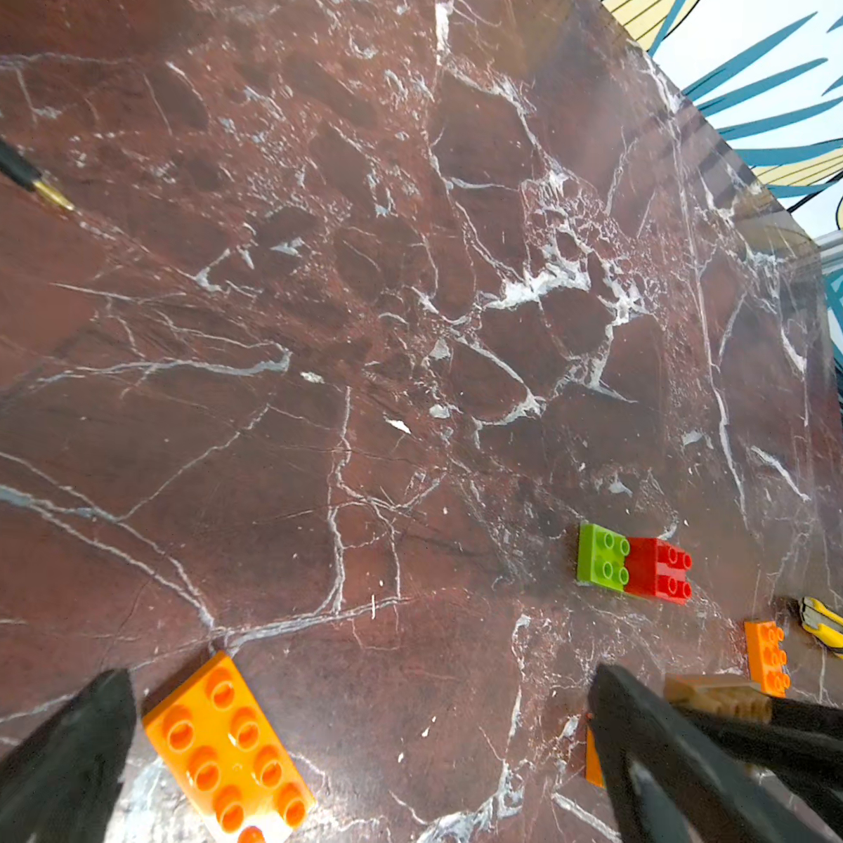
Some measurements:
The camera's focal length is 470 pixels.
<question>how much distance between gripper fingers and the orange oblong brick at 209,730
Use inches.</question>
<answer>Around 3.7 inches.</answer>
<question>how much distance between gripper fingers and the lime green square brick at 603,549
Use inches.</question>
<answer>Around 9.3 inches.</answer>
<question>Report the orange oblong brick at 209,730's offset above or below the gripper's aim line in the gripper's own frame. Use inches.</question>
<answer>2.8 inches down.</answer>
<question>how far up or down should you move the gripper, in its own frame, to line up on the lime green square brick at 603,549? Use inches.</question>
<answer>4.0 inches down.</answer>
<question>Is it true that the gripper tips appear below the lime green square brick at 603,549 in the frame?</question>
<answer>Yes.</answer>
